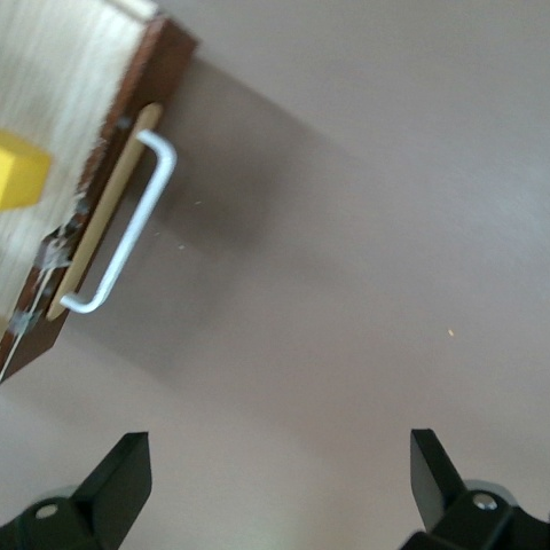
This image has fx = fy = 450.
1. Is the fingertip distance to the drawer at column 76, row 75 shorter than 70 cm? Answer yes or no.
Yes
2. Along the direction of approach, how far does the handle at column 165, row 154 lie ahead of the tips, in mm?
197 mm
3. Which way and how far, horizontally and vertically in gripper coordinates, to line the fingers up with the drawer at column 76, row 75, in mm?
Left 179 mm; up 201 mm
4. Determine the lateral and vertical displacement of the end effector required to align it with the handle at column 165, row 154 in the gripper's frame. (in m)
Left 0.100 m; up 0.133 m
